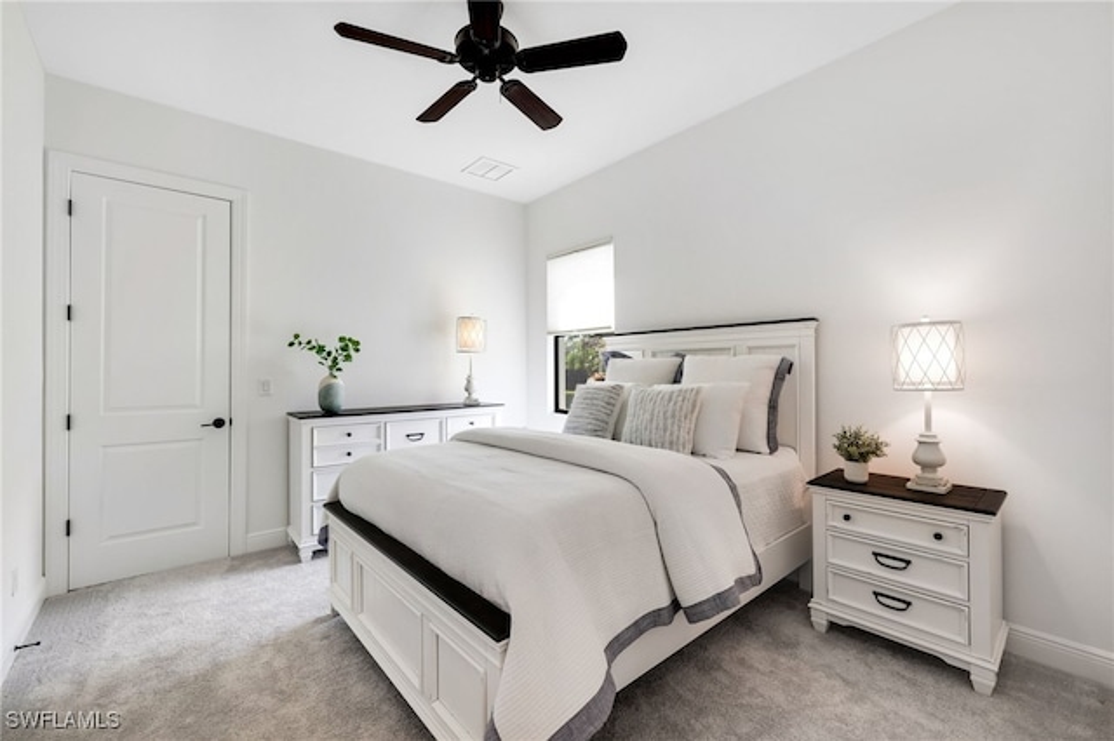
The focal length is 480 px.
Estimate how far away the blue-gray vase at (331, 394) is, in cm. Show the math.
Edge pixels: (330, 374), (330, 414)
Physical span ≈ 27.6 cm
Span in the image = 414 - 374 = 40 px
Depth = focal length · physical span / span in the image = 480 · 27.6 / 40 = 331.2 cm
